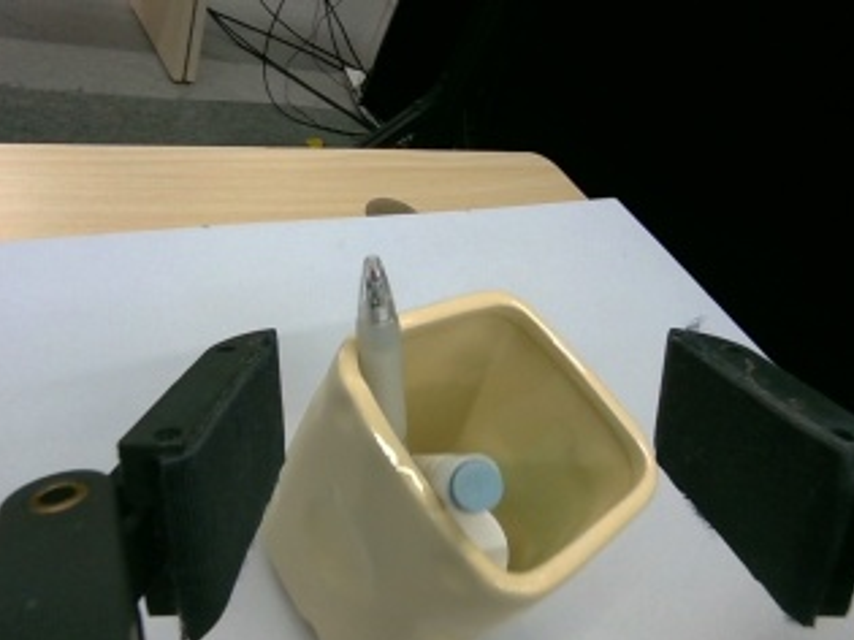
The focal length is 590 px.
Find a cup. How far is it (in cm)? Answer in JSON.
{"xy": [391, 584], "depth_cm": 15.4}
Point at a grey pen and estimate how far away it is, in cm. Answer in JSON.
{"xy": [378, 318], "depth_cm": 14.8}
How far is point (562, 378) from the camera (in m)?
0.20
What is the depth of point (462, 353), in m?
0.21
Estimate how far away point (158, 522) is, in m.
0.07
